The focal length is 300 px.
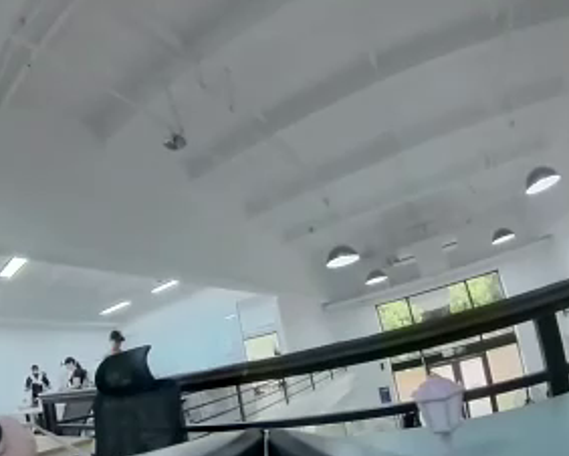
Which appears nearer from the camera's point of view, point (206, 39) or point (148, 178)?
point (206, 39)

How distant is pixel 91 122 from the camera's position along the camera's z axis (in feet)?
9.478

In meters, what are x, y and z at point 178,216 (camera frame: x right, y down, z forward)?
(-1.394, -0.167, 3.910)

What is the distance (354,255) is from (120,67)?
3677mm

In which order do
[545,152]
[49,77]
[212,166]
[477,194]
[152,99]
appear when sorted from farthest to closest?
[477,194] → [545,152] → [212,166] → [152,99] → [49,77]

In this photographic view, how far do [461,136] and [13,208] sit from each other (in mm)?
5688

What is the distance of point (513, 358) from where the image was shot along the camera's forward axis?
571.2 cm

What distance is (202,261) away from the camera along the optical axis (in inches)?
161.47

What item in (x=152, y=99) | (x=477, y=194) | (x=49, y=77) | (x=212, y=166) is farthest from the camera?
(x=477, y=194)

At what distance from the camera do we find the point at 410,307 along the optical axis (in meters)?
6.220

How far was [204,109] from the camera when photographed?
3.351m

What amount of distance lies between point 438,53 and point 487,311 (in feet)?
11.233

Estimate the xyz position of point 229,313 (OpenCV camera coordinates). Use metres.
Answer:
(-1.073, 1.645, 5.639)

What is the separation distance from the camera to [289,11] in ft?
8.272

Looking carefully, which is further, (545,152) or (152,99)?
(545,152)

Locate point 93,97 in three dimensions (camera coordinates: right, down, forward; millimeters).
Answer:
(-1830, -1329, 2633)

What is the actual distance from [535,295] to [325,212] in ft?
16.747

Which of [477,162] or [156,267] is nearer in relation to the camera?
[156,267]

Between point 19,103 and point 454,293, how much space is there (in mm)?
7567

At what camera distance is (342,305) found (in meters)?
6.734

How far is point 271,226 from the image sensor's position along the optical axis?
5940 mm

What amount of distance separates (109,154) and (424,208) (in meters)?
5.590

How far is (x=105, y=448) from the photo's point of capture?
35.31 inches
